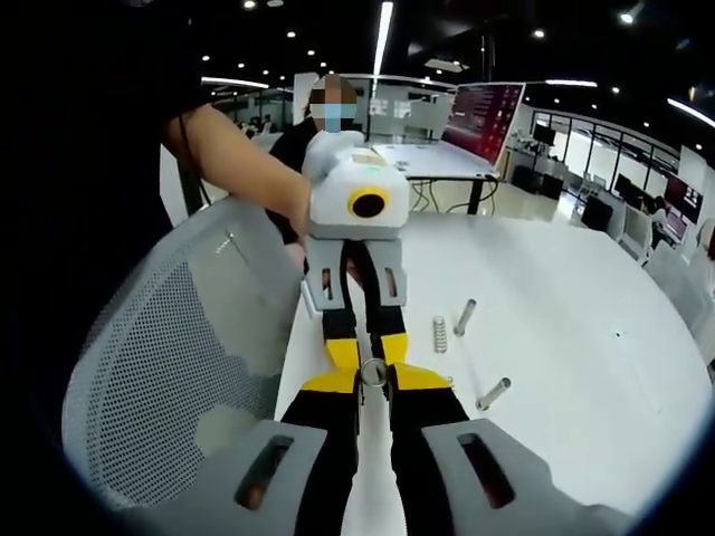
**From where this photo was taken, how far away is point (x=392, y=103), in meters? No need to be exact.**
4.6

**Is it point (x=530, y=188) or point (x=381, y=327) that's closer to the camera?**
point (x=381, y=327)

**the depth at point (x=515, y=171), in meters? No need to be exact.**
4.1

